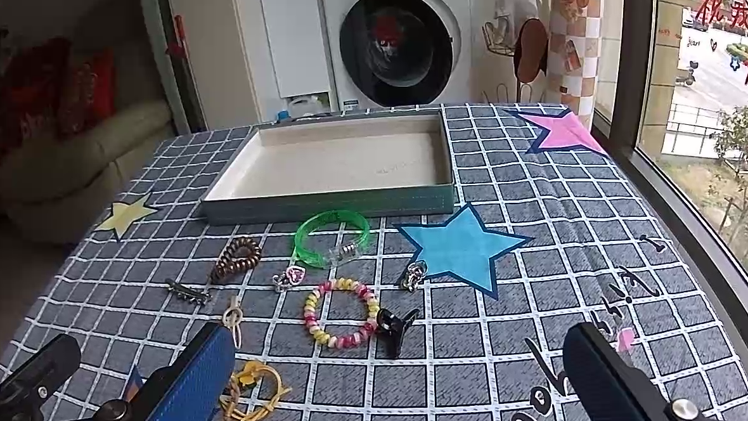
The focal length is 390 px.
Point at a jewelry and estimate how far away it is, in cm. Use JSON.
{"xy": [342, 284], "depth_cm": 33.3}
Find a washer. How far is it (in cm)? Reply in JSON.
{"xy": [399, 12], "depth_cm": 129.9}
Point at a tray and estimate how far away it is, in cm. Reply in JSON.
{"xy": [377, 164], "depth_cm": 50.2}
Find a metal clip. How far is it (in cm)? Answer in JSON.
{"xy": [416, 270], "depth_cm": 34.4}
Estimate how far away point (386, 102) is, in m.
1.56
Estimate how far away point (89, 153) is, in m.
0.98
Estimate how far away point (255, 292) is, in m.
0.34
